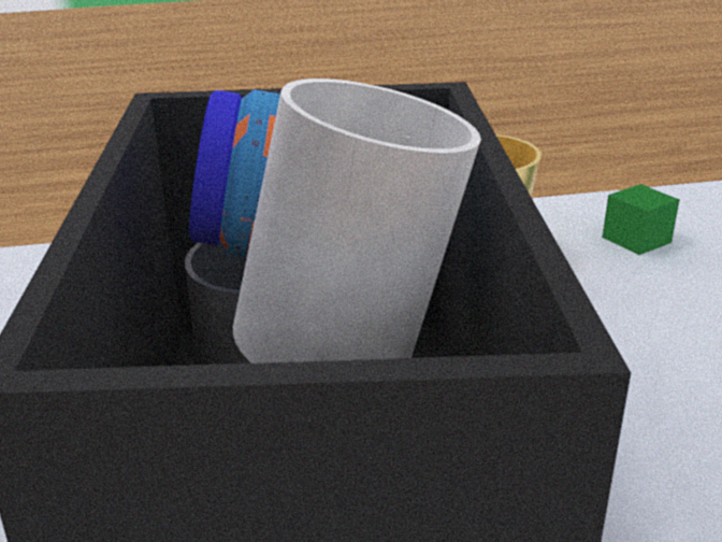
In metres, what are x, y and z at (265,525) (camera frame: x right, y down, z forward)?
(-0.032, 0.084, 0.286)

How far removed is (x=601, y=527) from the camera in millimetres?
294

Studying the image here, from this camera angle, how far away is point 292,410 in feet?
0.863

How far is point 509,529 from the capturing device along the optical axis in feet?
0.959

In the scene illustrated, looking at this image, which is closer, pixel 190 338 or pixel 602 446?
pixel 602 446

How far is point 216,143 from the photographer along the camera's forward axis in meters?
0.388

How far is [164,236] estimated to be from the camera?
1.763 ft

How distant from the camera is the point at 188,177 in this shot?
53.2 centimetres

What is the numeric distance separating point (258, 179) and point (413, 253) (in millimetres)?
112

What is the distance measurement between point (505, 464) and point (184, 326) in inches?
13.74

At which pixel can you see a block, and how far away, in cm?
[640, 218], 67.9 cm

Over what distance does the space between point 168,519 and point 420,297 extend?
11.8 centimetres

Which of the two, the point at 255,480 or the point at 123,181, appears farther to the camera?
the point at 123,181

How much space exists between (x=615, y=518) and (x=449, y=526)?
0.186 metres

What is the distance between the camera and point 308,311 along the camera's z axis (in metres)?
0.308

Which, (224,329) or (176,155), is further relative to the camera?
(176,155)

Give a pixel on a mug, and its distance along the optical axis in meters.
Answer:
(350, 223), 0.291 meters

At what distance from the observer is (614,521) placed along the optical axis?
442 mm

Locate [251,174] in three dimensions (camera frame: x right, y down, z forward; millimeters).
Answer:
(-49, -43, 386)
